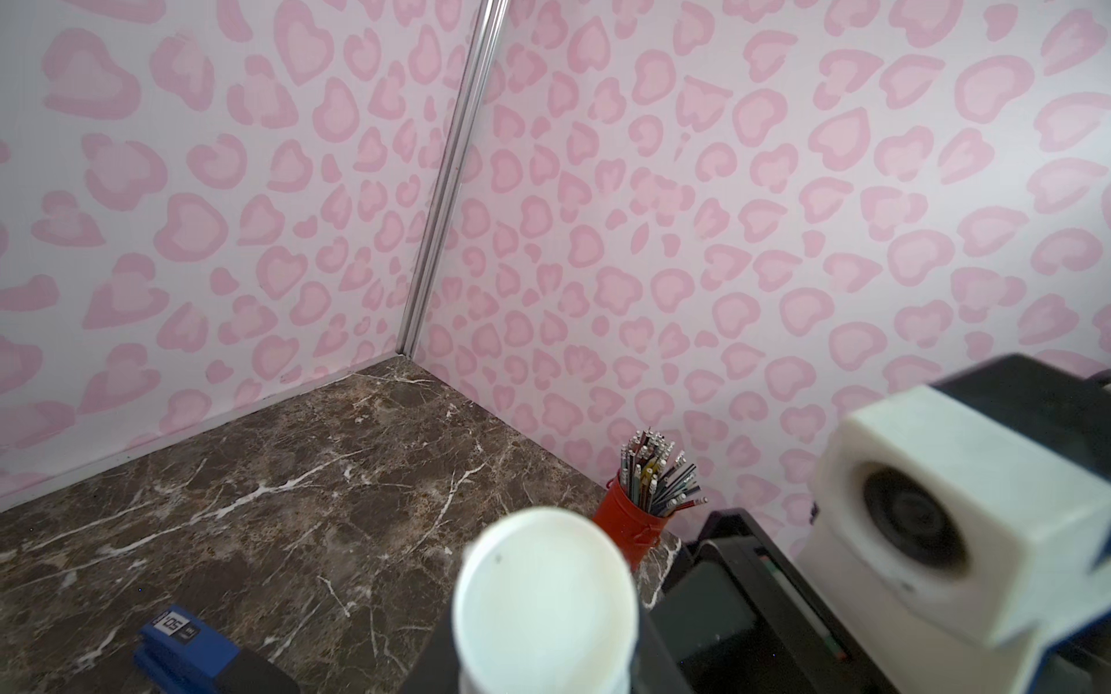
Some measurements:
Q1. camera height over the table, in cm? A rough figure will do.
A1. About 44 cm

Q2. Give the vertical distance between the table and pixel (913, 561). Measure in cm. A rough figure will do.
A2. About 41 cm

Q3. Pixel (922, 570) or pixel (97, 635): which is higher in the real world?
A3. Pixel (922, 570)

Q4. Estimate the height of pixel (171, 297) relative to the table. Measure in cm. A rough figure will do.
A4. About 16 cm

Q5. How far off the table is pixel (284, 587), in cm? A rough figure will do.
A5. About 0 cm

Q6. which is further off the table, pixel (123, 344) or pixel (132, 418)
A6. Pixel (123, 344)

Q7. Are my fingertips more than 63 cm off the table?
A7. No

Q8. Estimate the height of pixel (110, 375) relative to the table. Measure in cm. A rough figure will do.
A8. About 9 cm

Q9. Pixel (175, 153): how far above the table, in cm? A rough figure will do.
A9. About 31 cm

